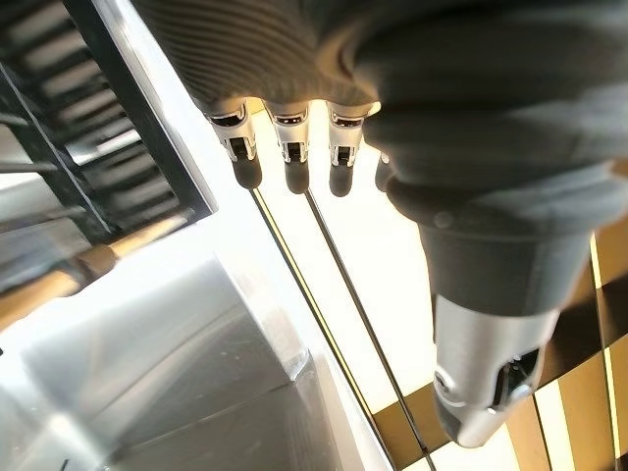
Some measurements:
Prompt: How much distance separates the camera from the point at column 188, row 45 (meters)? Just the number.
Response: 0.073

Prompt: What is the distance between the camera and the point at column 444, row 293 (meters)? Just the number.
Response: 0.068

Prompt: i need the depth for the point at column 18, row 247
[meters] Just the number.
Response: 0.198

Prompt: More than 0.14m between the camera and the point at column 187, row 46? Write 1 for yes and 0 for no.
Response: 0

